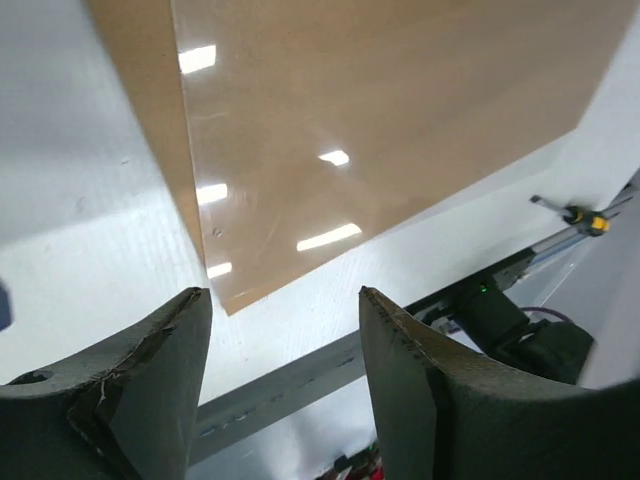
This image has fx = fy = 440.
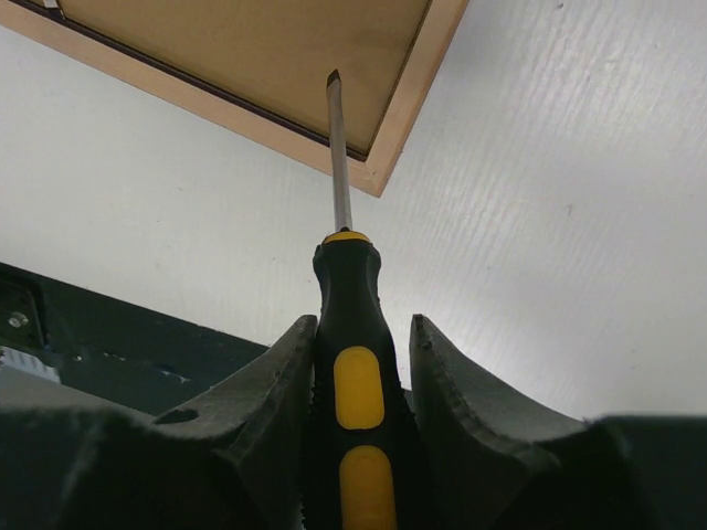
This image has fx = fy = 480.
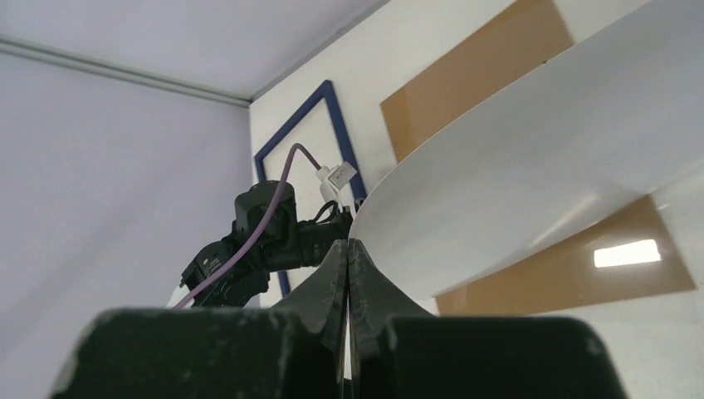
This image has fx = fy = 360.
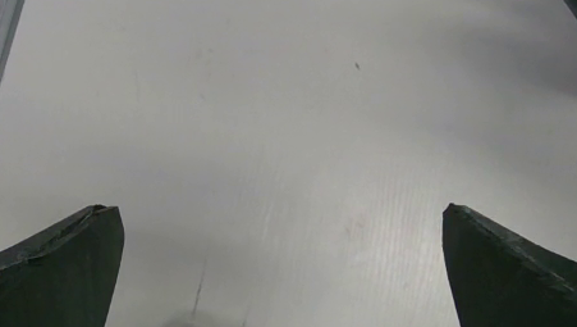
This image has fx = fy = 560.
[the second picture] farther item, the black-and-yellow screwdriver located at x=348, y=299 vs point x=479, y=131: Point x=479, y=131.
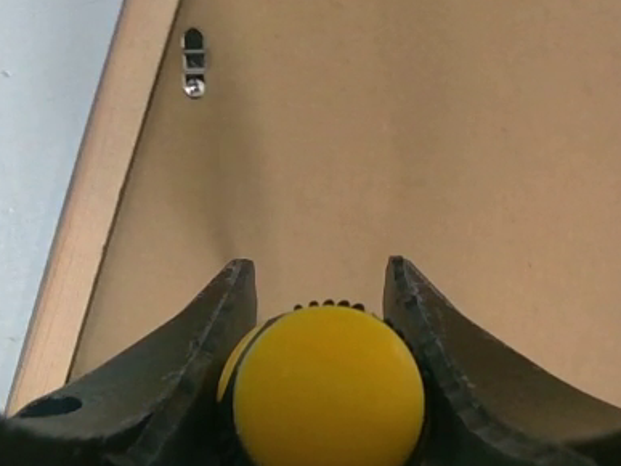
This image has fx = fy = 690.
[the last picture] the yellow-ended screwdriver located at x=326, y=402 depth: 0.092 metres.
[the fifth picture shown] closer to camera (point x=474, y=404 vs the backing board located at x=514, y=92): Point x=474, y=404.
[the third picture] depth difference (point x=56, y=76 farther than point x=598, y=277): 0.382 metres.
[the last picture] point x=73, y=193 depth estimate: 0.241 metres.
